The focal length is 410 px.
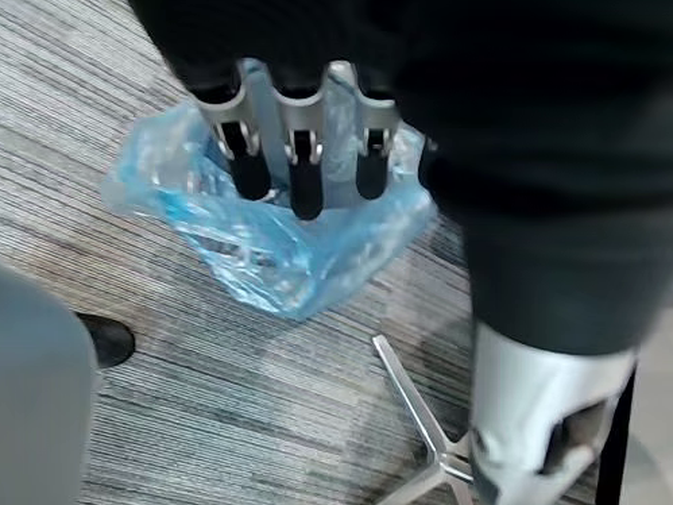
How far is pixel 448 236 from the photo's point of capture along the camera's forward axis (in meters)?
0.75

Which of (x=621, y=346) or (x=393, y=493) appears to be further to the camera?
(x=393, y=493)

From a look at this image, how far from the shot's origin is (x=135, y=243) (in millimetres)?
539

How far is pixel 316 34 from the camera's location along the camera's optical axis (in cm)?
6.5

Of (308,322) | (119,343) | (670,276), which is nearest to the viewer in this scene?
(670,276)

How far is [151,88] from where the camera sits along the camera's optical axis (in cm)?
57.8

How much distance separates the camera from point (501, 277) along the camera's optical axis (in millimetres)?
50

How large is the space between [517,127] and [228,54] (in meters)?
0.05

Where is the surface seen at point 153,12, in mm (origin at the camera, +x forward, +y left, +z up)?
(71, 30, 39)

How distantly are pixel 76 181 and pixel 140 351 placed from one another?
0.23m

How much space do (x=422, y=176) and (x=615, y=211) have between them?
26mm

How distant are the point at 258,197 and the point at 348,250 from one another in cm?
17.3

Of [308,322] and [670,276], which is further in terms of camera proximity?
[308,322]

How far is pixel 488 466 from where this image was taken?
0.205 feet

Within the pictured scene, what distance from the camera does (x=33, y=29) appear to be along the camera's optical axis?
0.53m

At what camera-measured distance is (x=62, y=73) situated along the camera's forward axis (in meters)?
0.54

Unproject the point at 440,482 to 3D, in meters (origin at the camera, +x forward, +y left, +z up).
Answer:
(0.604, -0.162, -0.358)

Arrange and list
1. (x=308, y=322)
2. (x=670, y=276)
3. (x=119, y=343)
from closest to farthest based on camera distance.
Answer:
(x=670, y=276)
(x=119, y=343)
(x=308, y=322)

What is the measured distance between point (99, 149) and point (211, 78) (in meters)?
0.52

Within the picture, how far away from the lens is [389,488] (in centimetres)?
62.5

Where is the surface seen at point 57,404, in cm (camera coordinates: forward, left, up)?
(14.0, 9.6, -5.2)

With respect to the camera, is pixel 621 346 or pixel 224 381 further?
pixel 224 381

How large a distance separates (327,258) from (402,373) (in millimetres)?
372
